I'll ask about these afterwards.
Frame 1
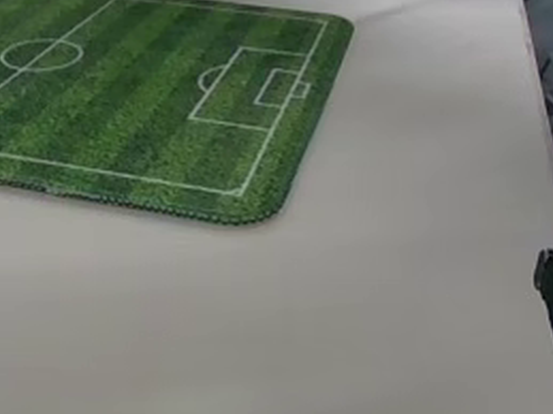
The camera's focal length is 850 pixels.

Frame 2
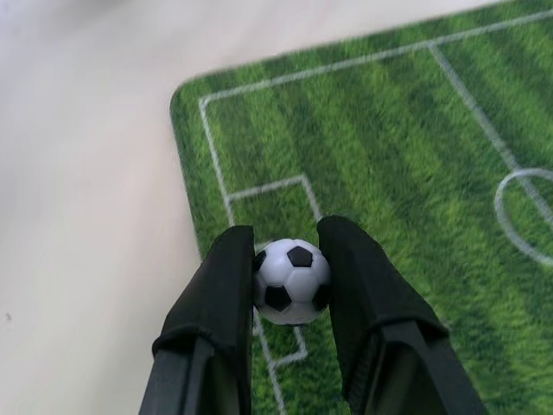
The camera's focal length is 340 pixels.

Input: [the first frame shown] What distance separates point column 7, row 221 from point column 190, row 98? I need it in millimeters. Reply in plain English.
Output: From point column 7, row 221 to point column 190, row 98 it is 98 mm.
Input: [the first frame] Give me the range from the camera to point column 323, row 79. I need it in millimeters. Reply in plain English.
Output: The estimated depth of point column 323, row 79 from the camera is 331 mm.
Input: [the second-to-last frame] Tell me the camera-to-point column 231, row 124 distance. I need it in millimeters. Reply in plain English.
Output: Along the camera's viewing axis, point column 231, row 124 is 290 mm out.
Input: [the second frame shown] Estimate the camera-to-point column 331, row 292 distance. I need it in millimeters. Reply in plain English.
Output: Looking through the camera, point column 331, row 292 is about 84 mm away.
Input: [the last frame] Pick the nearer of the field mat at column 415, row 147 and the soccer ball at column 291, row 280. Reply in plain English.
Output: Of the two, the field mat at column 415, row 147 and the soccer ball at column 291, row 280, the one nearest the camera is the soccer ball.
